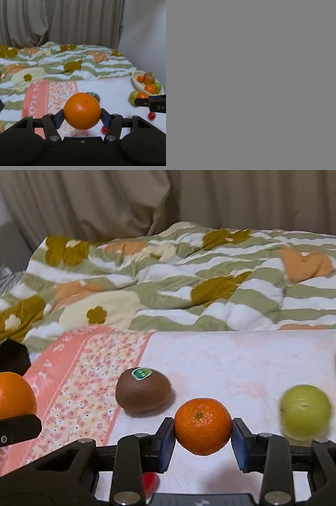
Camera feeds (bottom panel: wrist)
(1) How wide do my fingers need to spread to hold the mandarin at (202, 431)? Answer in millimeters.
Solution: around 29 mm
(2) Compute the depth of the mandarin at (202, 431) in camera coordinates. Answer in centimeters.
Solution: around 12.1 cm
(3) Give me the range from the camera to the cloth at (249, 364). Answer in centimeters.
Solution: around 31.6 cm
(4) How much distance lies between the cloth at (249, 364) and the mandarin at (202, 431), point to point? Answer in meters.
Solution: around 0.206 m
